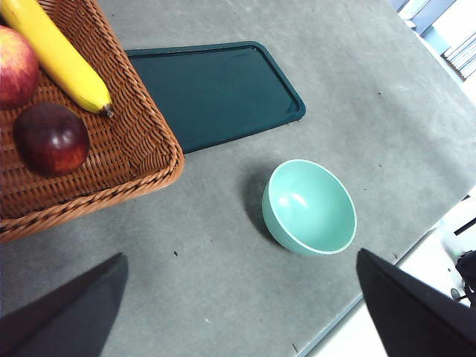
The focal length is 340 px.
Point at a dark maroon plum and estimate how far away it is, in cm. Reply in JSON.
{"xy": [50, 138], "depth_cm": 28.1}
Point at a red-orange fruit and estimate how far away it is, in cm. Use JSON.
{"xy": [17, 65], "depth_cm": 29.7}
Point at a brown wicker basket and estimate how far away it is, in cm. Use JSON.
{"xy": [141, 141], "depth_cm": 35.4}
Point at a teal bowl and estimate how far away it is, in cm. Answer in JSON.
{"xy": [311, 207], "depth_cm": 44.7}
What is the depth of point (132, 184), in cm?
29.6
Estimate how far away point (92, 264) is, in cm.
31.2
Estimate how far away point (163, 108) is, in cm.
43.1
